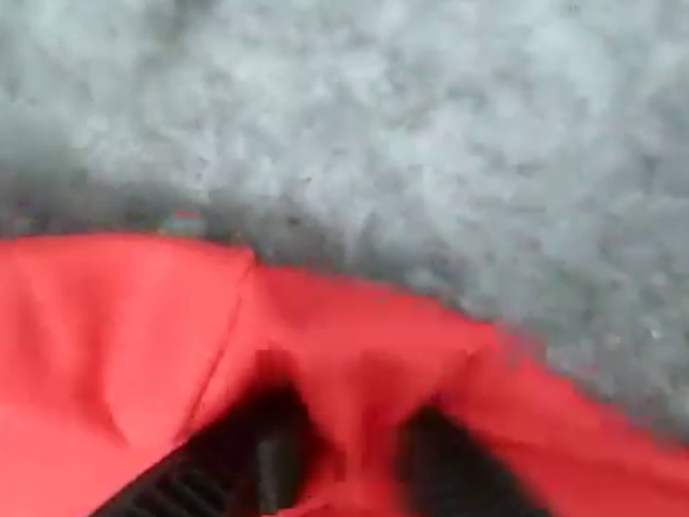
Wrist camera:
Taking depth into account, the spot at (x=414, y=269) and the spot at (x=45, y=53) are 6.0 centimetres apart.
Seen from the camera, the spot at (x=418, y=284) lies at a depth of 11.5 centimetres.
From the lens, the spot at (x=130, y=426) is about 11.4 centimetres away.
